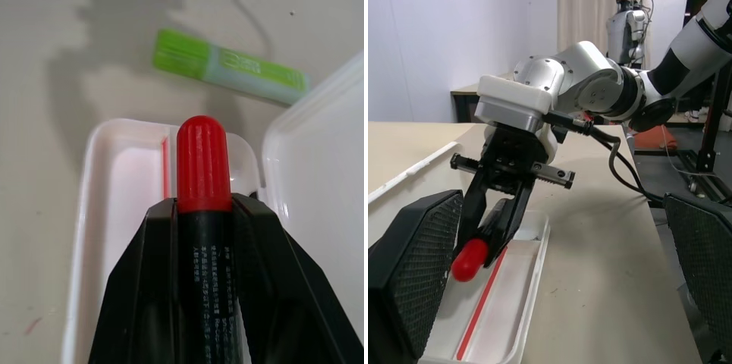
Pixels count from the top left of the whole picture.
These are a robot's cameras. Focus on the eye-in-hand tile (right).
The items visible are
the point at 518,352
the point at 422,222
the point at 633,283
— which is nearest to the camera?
the point at 422,222

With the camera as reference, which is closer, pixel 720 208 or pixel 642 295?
pixel 720 208

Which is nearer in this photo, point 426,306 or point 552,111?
point 426,306

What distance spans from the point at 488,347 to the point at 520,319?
0.03 metres

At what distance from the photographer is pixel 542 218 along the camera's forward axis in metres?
0.36

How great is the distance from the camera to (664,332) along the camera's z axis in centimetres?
23.1

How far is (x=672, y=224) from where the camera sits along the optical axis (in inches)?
3.89

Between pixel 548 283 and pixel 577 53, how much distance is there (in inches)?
8.98

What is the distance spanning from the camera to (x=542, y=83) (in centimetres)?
25.4

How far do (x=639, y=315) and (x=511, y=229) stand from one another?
129mm

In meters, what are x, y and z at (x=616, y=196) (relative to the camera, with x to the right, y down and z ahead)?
(0.096, 0.021, 0.438)

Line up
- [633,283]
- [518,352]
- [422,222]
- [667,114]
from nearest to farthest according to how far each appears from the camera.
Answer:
[422,222]
[518,352]
[633,283]
[667,114]

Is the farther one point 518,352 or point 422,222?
point 518,352

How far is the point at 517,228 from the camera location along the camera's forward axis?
24.4cm

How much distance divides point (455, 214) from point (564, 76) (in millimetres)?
233

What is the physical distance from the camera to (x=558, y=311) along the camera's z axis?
0.826 feet

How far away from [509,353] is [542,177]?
134 mm

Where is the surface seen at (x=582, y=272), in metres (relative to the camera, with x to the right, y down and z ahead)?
(0.031, 0.089, 0.294)

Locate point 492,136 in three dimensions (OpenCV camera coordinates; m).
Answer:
(-0.045, -0.035, 0.232)

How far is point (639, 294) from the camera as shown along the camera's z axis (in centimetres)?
26.8

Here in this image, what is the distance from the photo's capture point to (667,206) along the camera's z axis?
0.10 metres

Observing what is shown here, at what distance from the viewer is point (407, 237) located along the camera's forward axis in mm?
65

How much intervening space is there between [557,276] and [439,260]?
221 millimetres
